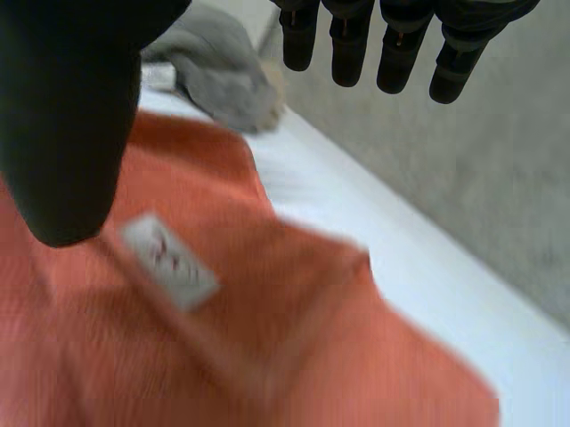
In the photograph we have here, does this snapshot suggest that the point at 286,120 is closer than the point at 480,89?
No

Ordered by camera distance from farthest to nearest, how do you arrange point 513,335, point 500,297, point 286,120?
point 286,120, point 500,297, point 513,335

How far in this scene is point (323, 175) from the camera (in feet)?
1.717

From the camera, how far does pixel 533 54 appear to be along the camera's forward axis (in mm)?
546

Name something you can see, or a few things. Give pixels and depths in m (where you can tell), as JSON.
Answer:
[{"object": "grey laundry", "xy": [223, 71], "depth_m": 0.483}, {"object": "orange cloth", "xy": [266, 338]}]

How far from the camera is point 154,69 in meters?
0.423

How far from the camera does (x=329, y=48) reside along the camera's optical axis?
2.606 ft

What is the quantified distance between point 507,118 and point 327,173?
12.36 inches

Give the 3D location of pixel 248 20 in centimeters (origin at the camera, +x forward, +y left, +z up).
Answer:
(84.9, 8.0, 46.3)

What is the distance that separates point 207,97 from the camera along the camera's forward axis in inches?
18.21

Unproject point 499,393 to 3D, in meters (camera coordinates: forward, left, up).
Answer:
(0.278, -0.174, -0.147)

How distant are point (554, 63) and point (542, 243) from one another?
0.275m

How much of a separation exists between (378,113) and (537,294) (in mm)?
423

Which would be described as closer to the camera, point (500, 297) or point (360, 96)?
point (500, 297)

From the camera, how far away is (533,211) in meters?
0.545

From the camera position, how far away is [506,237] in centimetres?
56.9

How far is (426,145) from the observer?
65.4cm

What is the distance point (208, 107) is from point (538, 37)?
520mm
